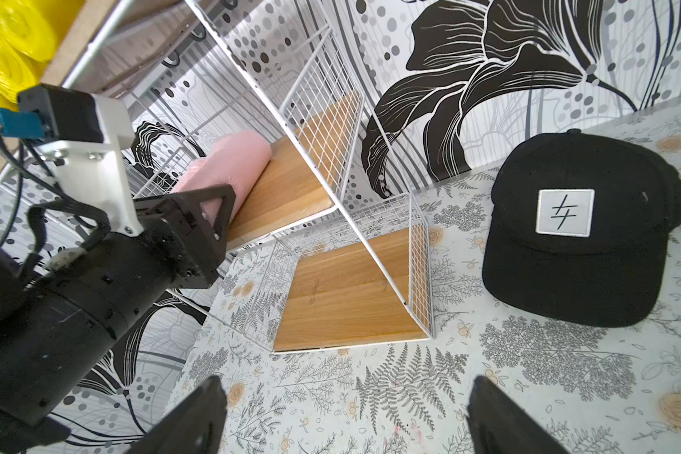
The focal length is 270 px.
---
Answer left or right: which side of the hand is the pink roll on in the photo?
left
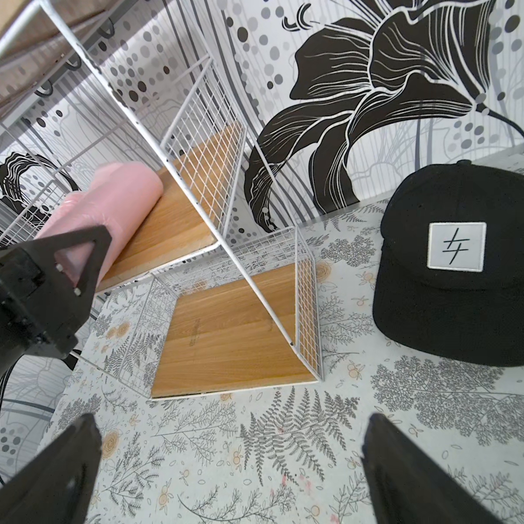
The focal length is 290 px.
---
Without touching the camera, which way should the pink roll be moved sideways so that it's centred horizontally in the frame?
right
